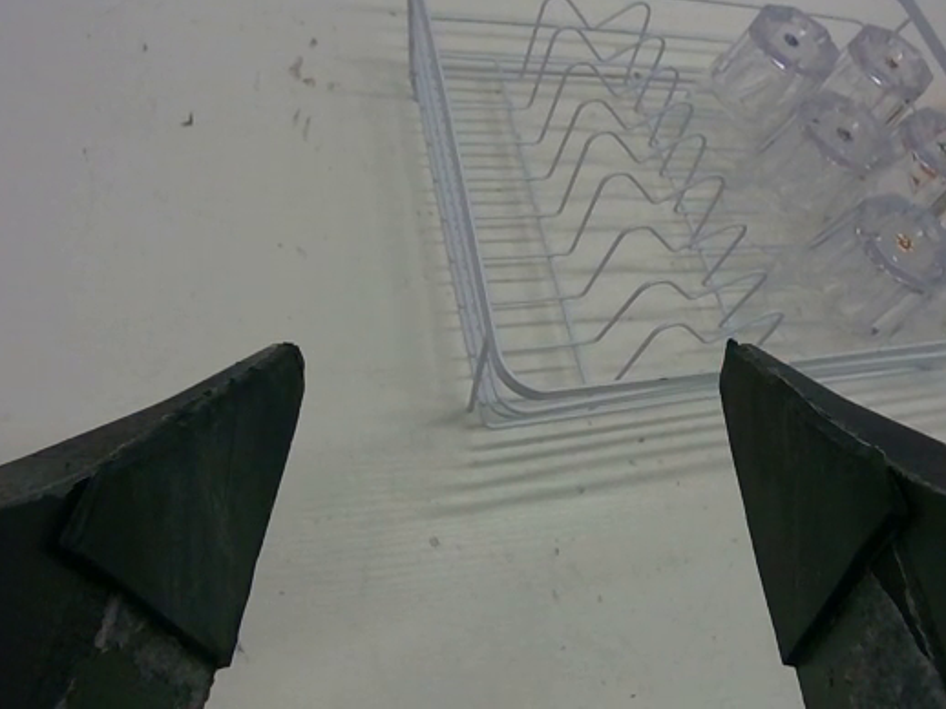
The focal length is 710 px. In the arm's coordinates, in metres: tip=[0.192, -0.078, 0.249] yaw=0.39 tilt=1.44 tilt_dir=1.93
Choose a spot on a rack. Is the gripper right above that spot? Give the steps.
Rack: pixel (616, 243)
Where the gripper would land: (382, 597)
Gap right in the image ≈ 0.115 m
Gap up in the image ≈ 0.204 m
Image right, in the arm's axes = (cos(yaw), sin(yaw)) = (cos(0.39), sin(0.39)) = (0.925, 0.380)
Image up, in the arm's axes = (-sin(yaw), cos(yaw)) = (-0.380, 0.925)
Move = gap right * image right + gap up * image up = 0.115 * (0.925, 0.380) + 0.204 * (-0.380, 0.925) = (0.029, 0.232) m
New position = tip + move = (0.192, -0.078) + (0.029, 0.232) = (0.221, 0.154) m
Length of the move = sqrt(0.029^2 + 0.232^2) = 0.234 m
Lined up (within 0.02 m)? 0.234 >= 0.02, so no
